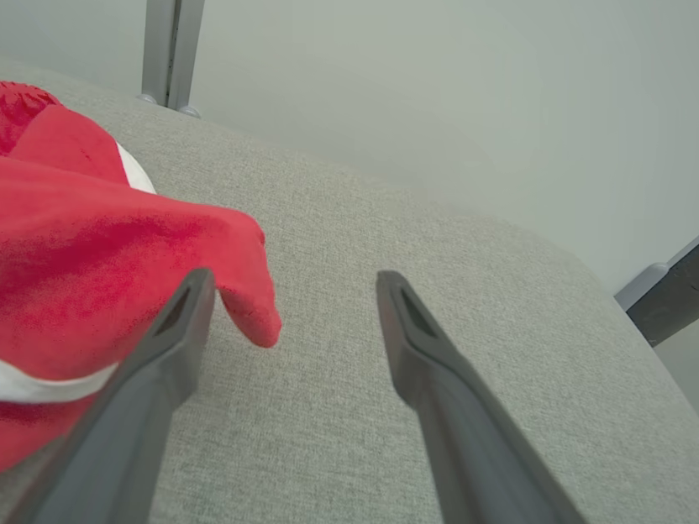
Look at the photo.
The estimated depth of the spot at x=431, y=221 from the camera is 14.8 inches.
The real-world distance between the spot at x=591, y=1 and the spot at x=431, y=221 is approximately 17.5 inches.
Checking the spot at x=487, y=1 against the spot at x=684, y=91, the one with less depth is the spot at x=487, y=1.
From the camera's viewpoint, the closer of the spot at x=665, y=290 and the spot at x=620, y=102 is the spot at x=620, y=102.
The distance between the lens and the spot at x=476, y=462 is 2.6 inches.
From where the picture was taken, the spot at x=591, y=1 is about 22.7 inches away.
